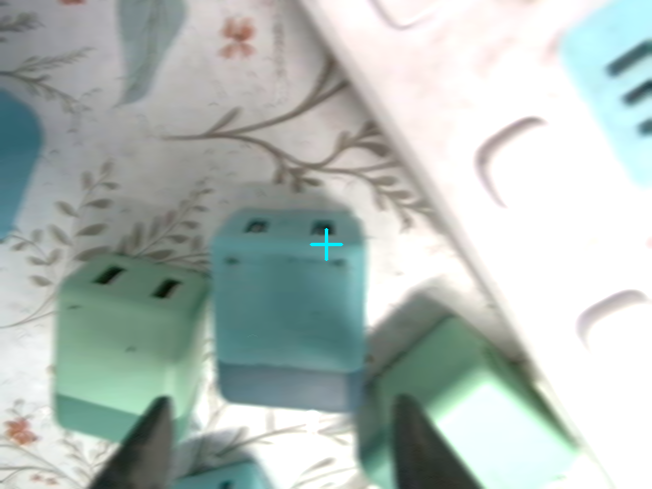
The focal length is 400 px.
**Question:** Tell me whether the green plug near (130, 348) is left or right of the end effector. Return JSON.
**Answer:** {"estimate": "left"}

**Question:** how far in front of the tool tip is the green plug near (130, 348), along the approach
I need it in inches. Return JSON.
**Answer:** {"estimate_in": 0.8}

